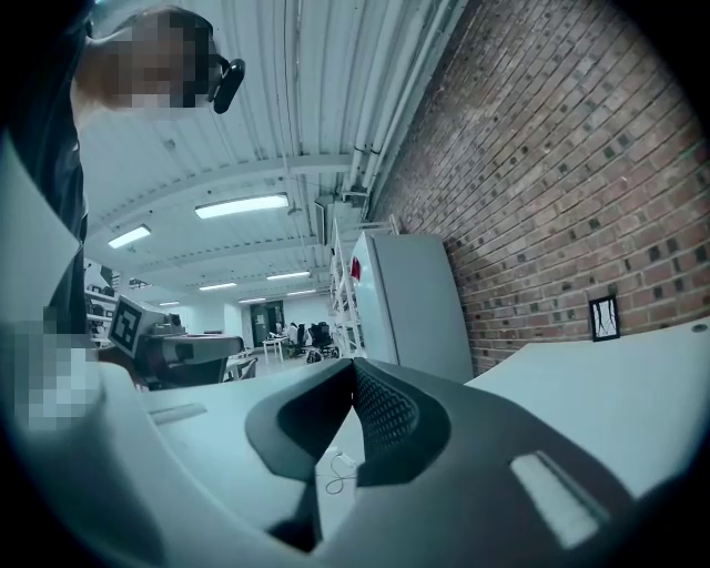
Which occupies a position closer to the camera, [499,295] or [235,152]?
[499,295]

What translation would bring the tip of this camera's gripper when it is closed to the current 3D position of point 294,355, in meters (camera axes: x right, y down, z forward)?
(-1.543, 1.971, 3.877)

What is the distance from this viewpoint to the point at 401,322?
85.6cm

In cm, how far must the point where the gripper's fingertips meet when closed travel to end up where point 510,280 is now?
97.0

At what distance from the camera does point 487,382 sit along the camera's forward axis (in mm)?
432

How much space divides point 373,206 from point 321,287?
2585mm

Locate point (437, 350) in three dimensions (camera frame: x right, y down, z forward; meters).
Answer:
(0.473, 0.412, 0.852)

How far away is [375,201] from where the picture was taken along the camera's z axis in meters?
2.262

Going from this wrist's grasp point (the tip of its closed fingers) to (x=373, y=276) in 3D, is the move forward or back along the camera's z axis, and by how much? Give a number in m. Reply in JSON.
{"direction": "forward", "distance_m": 0.788}

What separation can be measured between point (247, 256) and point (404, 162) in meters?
3.482

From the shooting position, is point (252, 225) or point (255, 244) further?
point (255, 244)

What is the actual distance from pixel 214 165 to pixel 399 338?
8.407 ft

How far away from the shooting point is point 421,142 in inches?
43.41

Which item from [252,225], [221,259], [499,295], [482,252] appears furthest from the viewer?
[221,259]

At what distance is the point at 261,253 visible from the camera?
334.5 cm

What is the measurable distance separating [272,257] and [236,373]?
2709 millimetres

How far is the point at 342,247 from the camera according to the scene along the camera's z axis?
148.6cm

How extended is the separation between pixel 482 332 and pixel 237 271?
478.4cm

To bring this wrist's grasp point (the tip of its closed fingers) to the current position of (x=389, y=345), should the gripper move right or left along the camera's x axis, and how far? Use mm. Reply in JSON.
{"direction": "right", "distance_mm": 190}

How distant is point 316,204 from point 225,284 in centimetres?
340.3

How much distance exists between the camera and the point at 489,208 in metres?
0.717

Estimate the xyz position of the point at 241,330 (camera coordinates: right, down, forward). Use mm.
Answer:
(-3077, 1431, 3954)

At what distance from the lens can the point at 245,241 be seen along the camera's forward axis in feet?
9.922

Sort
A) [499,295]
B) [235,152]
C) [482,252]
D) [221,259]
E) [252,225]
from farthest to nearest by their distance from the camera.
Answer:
[221,259], [252,225], [235,152], [482,252], [499,295]

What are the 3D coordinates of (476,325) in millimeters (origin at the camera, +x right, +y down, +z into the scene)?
(774, 305, 905)

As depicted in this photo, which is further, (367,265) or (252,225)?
(252,225)

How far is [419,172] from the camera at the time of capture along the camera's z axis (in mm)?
1225
